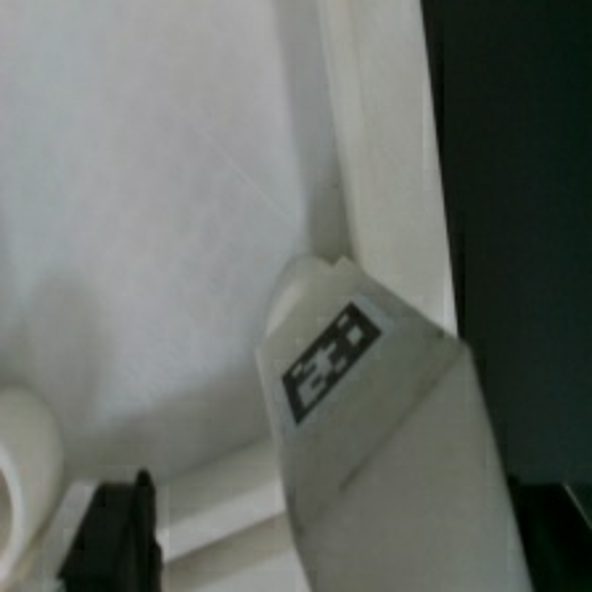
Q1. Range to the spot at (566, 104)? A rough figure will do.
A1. 156 mm

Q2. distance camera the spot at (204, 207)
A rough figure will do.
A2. 157 mm

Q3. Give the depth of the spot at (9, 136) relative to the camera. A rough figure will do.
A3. 152 mm

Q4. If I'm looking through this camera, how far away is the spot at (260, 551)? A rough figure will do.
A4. 145 mm

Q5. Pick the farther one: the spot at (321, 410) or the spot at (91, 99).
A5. the spot at (91, 99)

